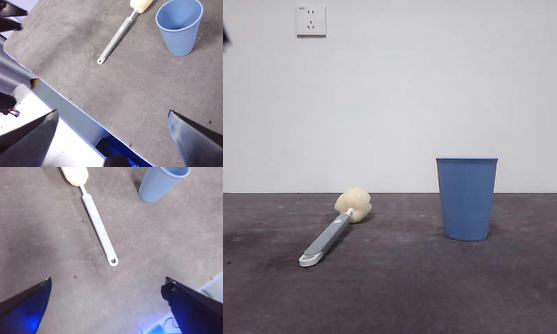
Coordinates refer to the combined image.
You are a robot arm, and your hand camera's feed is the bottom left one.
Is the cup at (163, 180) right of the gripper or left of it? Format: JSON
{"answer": "right"}
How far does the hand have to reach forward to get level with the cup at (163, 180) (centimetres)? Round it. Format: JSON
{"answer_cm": 26}
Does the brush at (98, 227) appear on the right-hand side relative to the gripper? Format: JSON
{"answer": false}
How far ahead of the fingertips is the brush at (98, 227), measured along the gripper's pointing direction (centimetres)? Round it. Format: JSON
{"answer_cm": 22}
